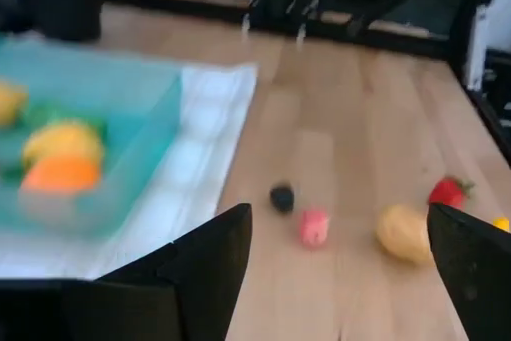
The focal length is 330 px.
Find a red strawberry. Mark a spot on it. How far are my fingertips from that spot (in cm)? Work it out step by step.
Where the fingertips would meet: at (334, 221), depth ≈ 11.0 cm
Red strawberry: at (448, 194), depth ≈ 32.6 cm
Forward = object depth − fingertip depth = 32.6 − 11.0 = 21.6 cm
Right of the fingertips ≈ 13.6 cm
Down from the fingertips ≈ 1.1 cm
Total distance = √(forward² + right² + down²) = √(21.6² + 13.6² + 1.1²) = 25.5 cm
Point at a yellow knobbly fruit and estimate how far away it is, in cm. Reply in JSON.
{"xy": [68, 137], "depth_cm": 26.7}
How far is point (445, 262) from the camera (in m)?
0.086
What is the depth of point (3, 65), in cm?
34.6
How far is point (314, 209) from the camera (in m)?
0.284
